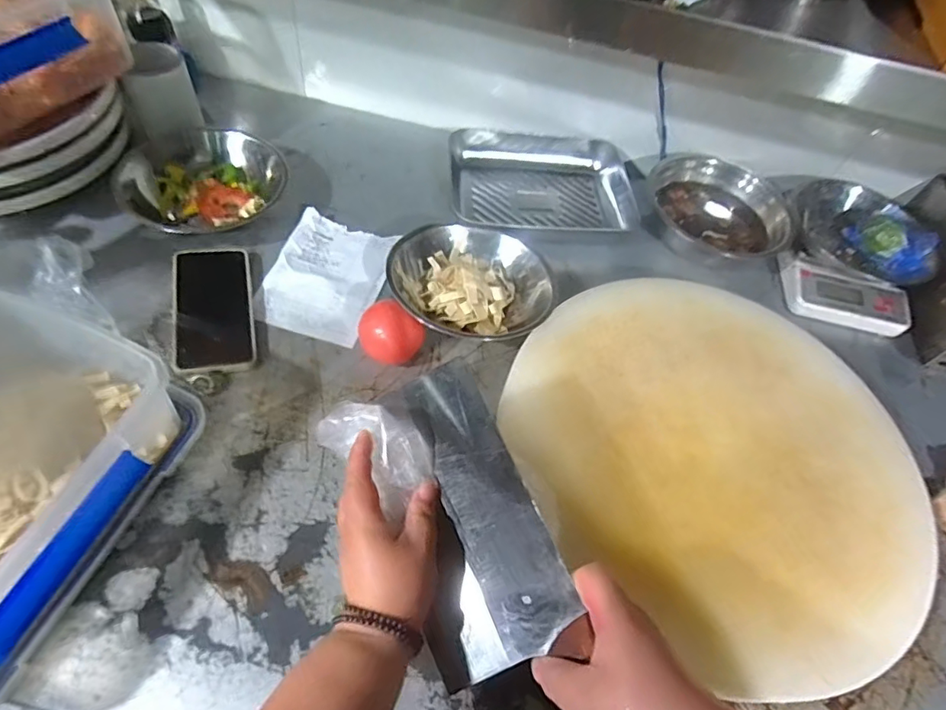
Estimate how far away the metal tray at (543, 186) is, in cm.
75.9
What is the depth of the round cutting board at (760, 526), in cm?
52.7
